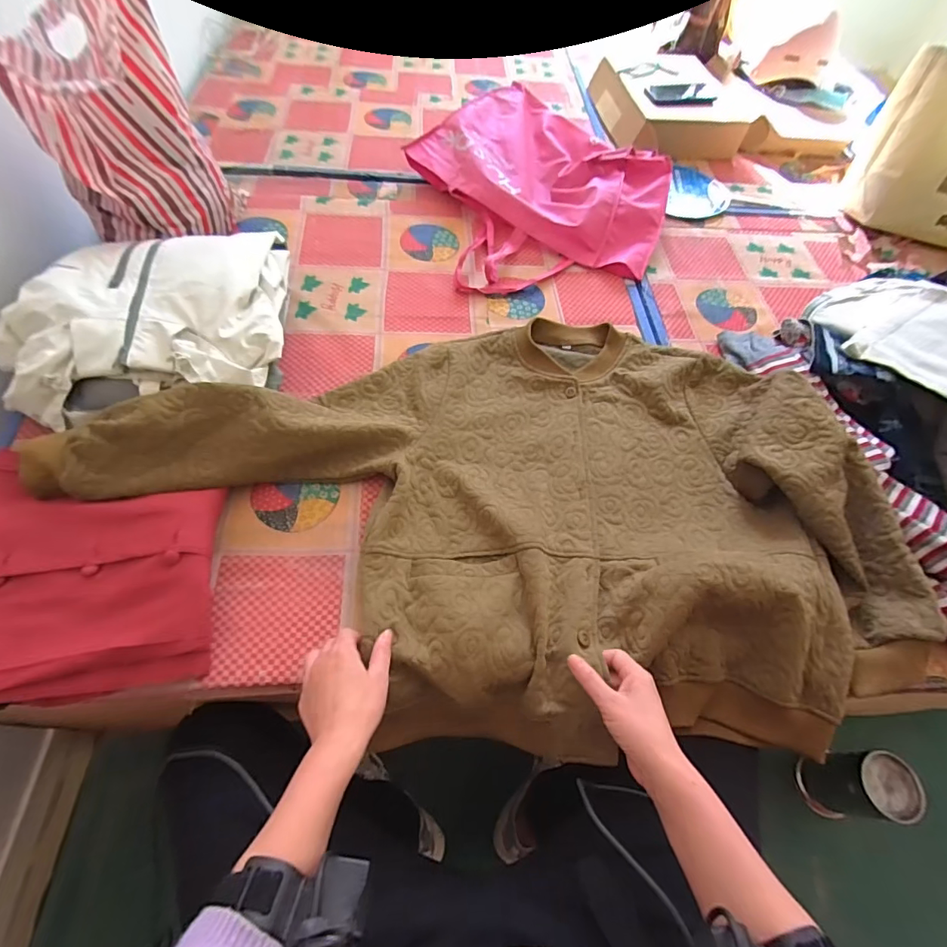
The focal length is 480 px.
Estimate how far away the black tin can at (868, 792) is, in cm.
91.1
